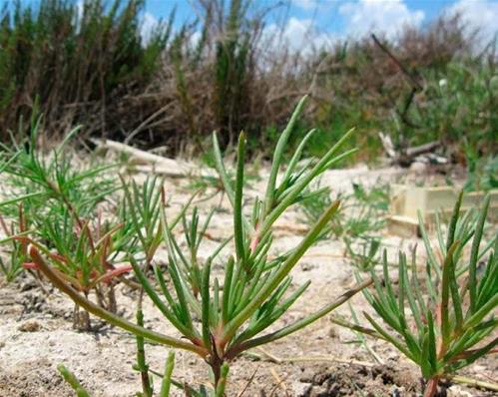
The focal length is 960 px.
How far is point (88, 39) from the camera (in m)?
3.69
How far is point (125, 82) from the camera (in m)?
4.02
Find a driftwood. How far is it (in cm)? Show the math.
Location: (153, 161)
Opposite edges: (92, 141), (216, 176)
Size in the image = sqrt((216 - 92)**2 + (176 - 141)**2) = 129 px
True size ~ 40.0 cm
Distance from the camera = focal length * true size / size in the image = 960 * 40.0 / 129 = 297.7 cm
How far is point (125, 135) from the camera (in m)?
3.95
